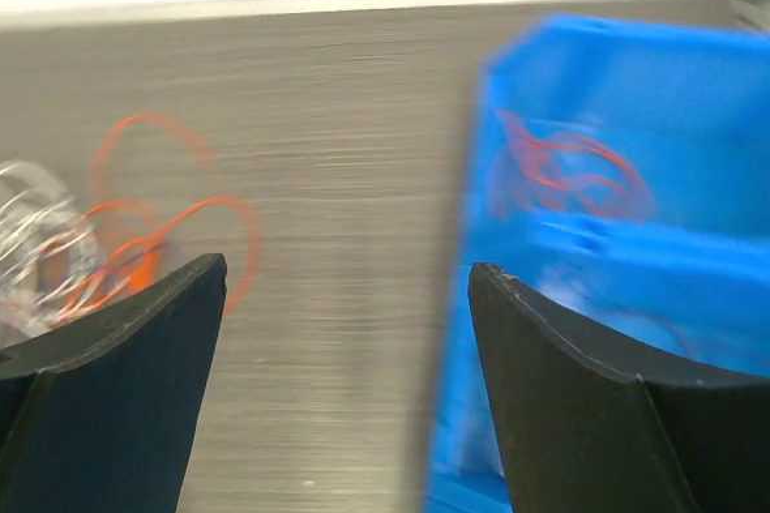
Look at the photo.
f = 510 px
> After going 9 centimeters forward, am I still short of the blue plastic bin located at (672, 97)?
Yes
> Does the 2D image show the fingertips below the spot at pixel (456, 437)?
No
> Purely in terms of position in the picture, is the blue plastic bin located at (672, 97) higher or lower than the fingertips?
Higher
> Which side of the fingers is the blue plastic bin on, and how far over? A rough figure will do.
Right 24 centimeters
